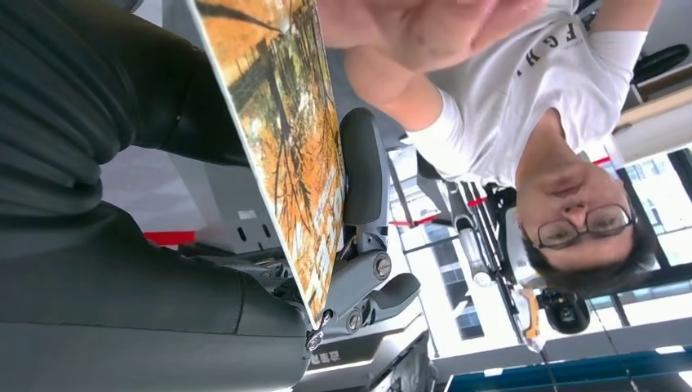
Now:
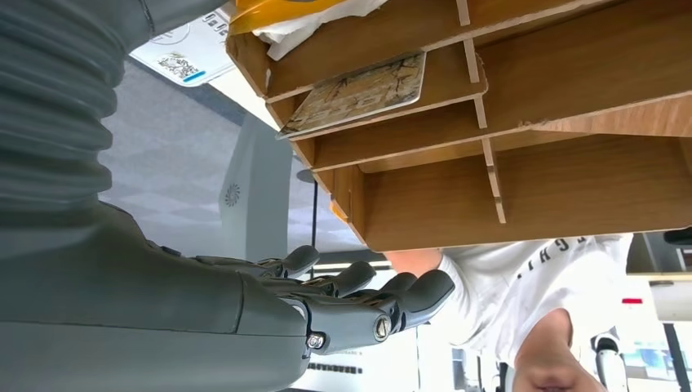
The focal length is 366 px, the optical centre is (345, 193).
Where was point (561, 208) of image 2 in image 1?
out of view
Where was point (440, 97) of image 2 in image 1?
out of view
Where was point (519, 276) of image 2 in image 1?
[512, 83]
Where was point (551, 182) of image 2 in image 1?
out of view
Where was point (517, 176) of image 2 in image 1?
out of view
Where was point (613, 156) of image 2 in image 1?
out of view
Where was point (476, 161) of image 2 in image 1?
out of view
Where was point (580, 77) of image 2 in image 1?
out of view
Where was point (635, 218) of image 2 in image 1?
out of view
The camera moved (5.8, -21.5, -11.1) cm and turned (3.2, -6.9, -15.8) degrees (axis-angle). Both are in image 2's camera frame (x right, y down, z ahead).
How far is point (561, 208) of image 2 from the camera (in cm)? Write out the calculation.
Match in image 1: out of view, so can't triangulate
Depth ≈ 20.6 cm
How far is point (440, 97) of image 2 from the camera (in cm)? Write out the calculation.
Match in image 1: out of view, so can't triangulate
Depth ≈ 15.7 cm
